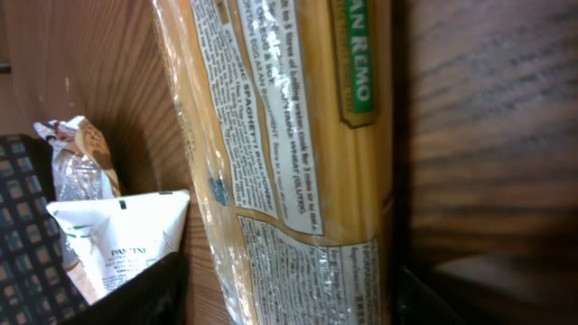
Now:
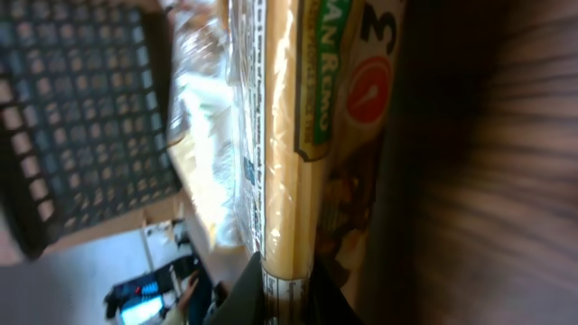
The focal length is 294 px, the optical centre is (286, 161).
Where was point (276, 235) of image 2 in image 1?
moved
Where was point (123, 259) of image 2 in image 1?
out of view
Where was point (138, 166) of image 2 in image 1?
[43, 304]
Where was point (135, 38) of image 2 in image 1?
[21, 167]
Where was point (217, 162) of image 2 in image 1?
[106, 274]
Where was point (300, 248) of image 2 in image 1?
moved
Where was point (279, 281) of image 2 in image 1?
moved
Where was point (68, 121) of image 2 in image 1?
out of view
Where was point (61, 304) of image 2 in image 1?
out of view
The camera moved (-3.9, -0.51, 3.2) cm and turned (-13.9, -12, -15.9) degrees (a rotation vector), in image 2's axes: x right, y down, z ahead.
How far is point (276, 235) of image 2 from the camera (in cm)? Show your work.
Same point in image 1: it moved, so can't triangulate
Estimated depth: about 6.5 cm
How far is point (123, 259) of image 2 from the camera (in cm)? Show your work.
Same point in image 1: out of view, so can't triangulate
Estimated depth: about 327.2 cm
